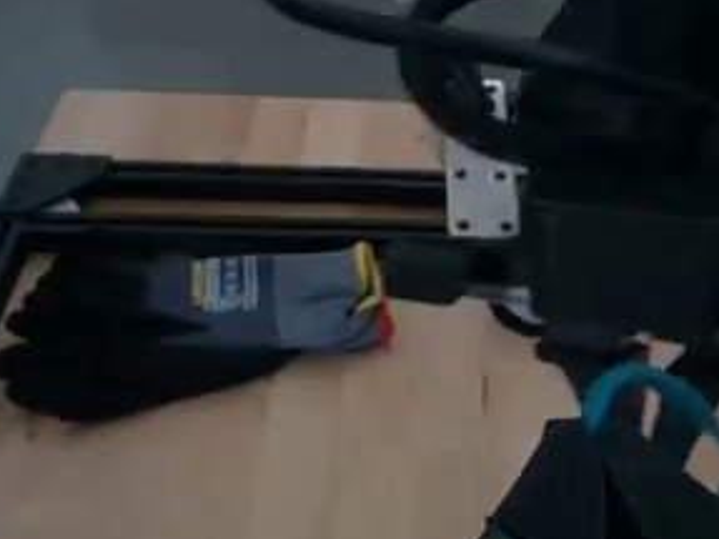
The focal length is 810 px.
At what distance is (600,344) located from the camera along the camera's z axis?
24.1 centimetres

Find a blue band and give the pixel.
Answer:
(690, 399)

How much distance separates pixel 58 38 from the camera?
215.1 centimetres

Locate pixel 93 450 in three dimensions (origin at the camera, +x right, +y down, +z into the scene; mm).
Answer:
(-145, 102, 486)

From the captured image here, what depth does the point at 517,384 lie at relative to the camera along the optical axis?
1.651ft

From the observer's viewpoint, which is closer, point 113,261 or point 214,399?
point 214,399

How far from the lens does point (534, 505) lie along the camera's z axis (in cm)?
7.6

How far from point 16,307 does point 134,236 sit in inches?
3.20

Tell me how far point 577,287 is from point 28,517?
1.215 ft

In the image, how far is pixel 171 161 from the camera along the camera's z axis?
634mm

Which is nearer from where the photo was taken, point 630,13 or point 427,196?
point 630,13

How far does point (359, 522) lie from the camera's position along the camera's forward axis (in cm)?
44.5

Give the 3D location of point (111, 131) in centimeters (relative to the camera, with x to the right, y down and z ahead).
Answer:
(-18.6, -10.5, 68.5)

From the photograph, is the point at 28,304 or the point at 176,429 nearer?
the point at 176,429

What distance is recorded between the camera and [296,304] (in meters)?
0.534

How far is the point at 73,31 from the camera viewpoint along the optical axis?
217.0cm

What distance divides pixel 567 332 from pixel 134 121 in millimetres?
528
